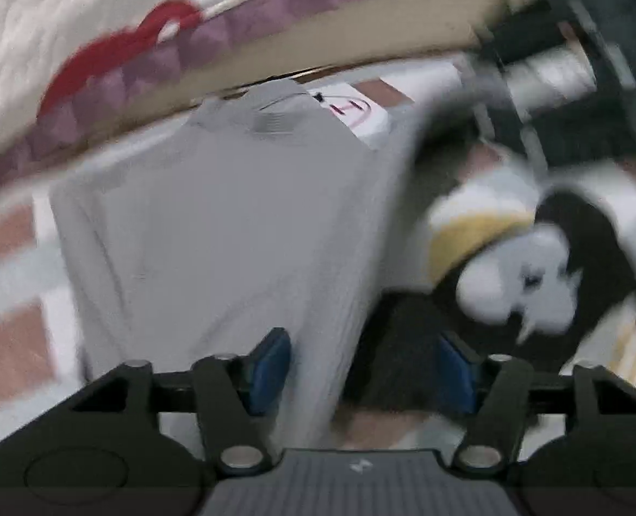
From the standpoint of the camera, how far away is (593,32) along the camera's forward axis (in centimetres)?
11.6

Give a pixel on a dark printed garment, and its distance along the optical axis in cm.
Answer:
(543, 279), 26.6 cm

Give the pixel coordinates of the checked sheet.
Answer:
(9,350)

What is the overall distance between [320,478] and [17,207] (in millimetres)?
417

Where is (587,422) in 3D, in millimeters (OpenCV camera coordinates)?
(49, 32, 59)

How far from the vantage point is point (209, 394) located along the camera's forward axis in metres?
0.085

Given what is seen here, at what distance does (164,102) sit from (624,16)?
409 millimetres

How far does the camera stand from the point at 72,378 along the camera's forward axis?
22.0 cm

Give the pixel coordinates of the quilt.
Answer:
(28, 18)

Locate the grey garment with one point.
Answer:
(224, 234)

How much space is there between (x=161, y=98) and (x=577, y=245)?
1.392 feet

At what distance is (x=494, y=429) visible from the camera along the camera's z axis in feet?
0.220

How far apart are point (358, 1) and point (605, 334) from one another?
0.434m

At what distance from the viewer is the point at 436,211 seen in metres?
0.315

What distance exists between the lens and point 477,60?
0.151m

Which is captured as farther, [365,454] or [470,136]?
[470,136]

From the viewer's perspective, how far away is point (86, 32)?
291mm

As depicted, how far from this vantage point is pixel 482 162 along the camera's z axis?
361mm

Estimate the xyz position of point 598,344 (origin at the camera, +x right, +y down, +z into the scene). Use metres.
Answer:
(0.190, 0.062, 0.226)

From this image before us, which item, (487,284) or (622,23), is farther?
(487,284)

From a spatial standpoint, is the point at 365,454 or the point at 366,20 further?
the point at 366,20
